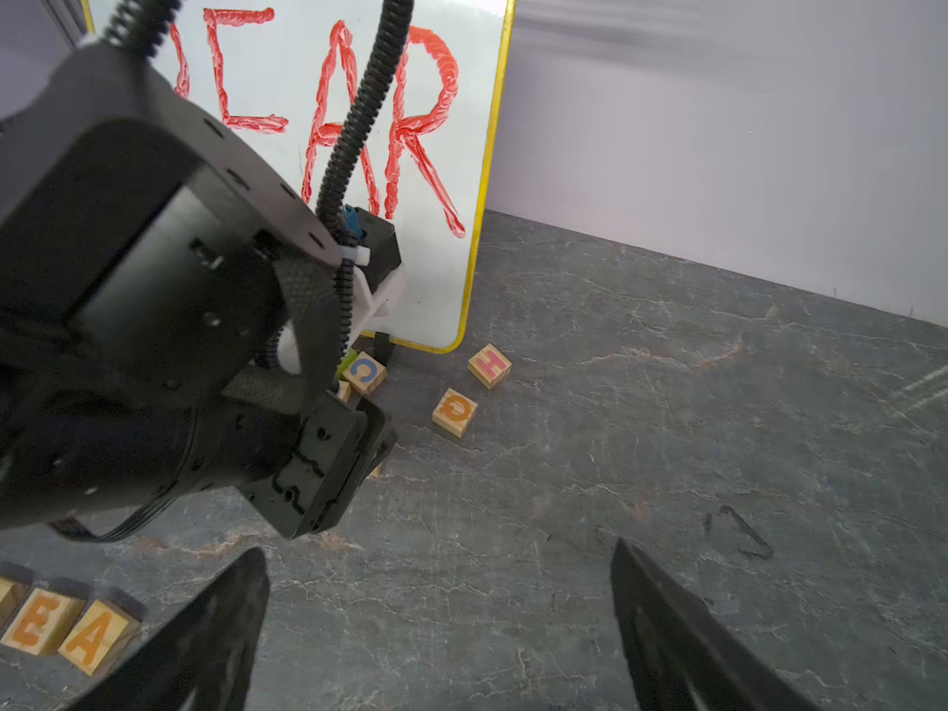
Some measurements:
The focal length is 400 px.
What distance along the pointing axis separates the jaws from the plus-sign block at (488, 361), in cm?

Approx. 27.4 centimeters.

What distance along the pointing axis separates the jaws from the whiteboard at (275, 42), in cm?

Approx. 30.0 centimeters.

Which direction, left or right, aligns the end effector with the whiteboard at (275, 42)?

Left.

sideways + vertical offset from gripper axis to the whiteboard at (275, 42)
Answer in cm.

Left: 12.5 centimeters, up: 14.6 centimeters.

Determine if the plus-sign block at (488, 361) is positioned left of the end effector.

No.

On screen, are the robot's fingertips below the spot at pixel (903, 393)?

Yes.

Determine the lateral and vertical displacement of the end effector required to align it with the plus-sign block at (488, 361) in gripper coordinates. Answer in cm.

Right: 4.7 centimeters, down: 9.4 centimeters.

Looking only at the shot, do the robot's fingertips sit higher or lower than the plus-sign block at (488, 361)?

Lower.

